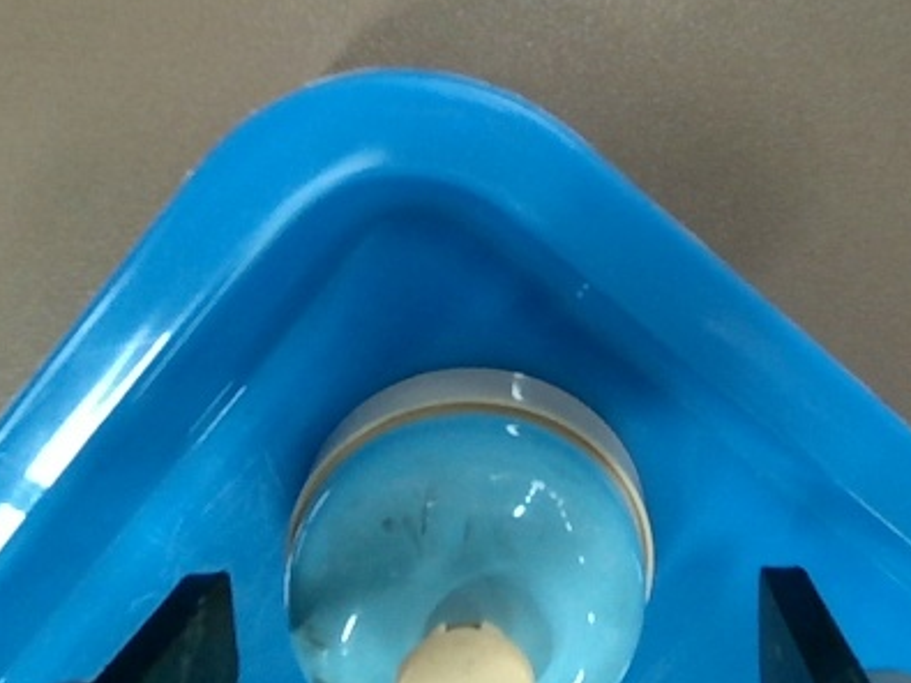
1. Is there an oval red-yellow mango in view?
no
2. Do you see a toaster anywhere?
no
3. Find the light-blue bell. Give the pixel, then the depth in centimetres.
<469, 591>, 12.9 cm
